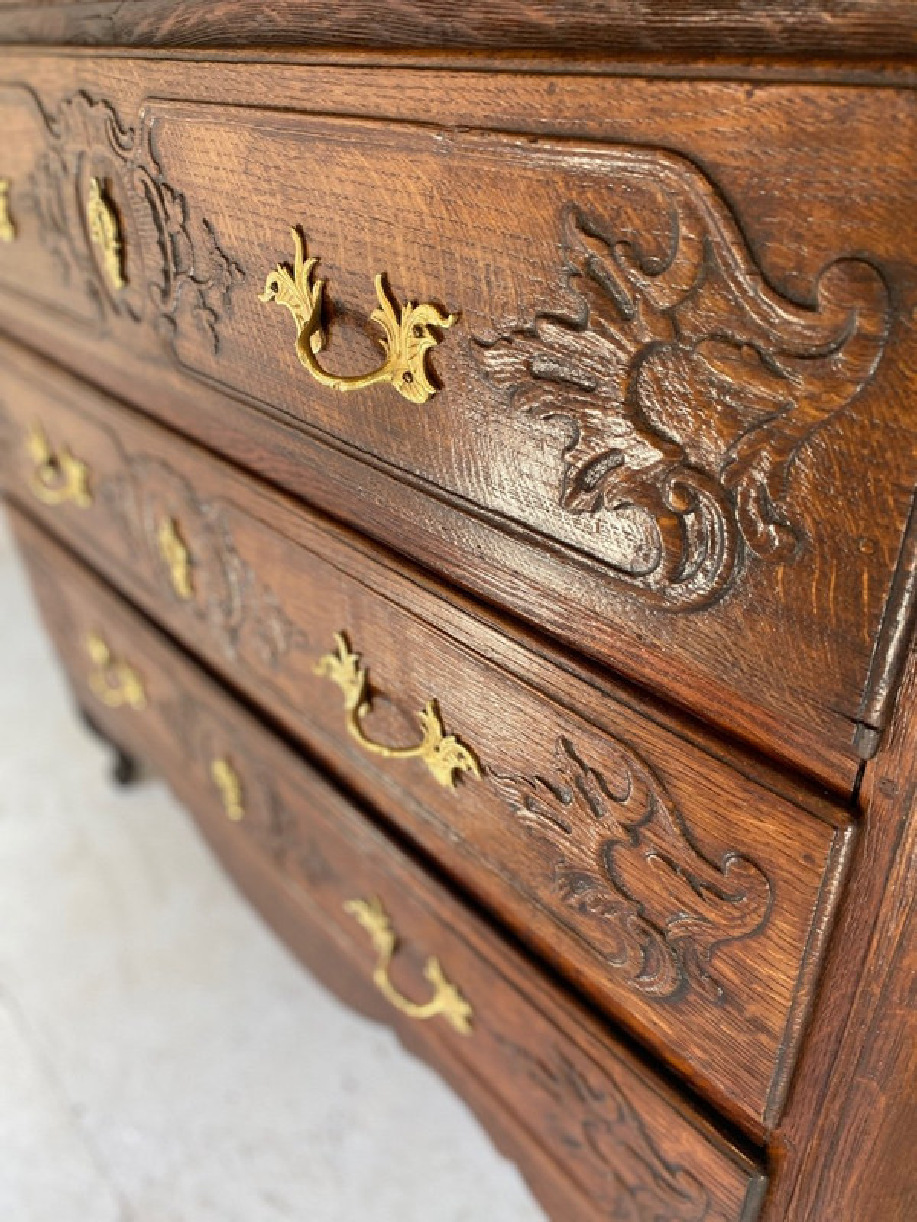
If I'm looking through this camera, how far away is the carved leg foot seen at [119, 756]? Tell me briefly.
141.6 centimeters, roughly.
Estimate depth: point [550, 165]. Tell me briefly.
50.4 centimeters.
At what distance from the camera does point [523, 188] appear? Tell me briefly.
51.5 centimeters.
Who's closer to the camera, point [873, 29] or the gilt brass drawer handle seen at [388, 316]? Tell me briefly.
Going with point [873, 29].
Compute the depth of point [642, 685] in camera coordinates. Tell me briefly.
Point [642, 685] sits about 57.3 centimeters away.
